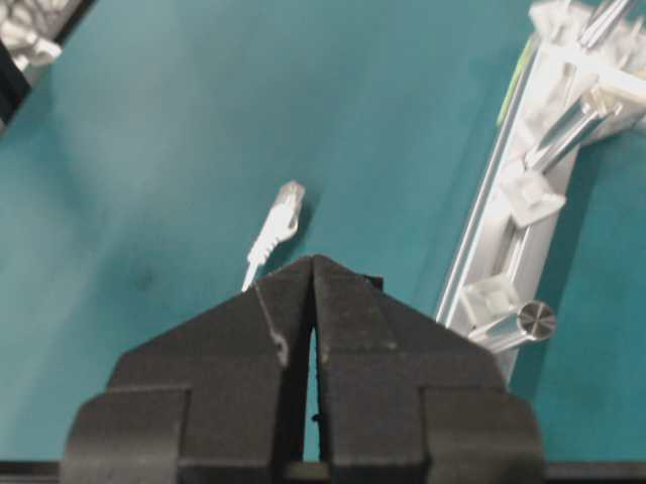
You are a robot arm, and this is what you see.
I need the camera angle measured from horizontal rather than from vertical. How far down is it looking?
69°
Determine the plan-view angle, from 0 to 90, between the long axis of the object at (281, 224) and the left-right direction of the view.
67°
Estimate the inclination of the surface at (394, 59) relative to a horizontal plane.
0°
